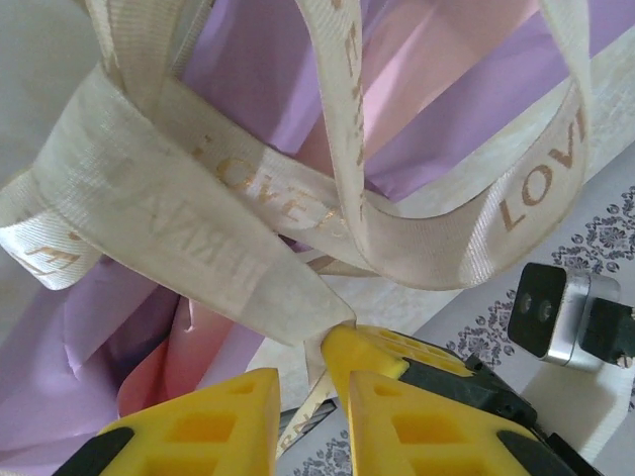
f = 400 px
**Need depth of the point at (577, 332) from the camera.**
About 161 millimetres

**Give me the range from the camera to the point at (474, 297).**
About 612 millimetres

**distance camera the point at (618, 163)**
About 563 millimetres

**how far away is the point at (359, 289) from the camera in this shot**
About 340 millimetres

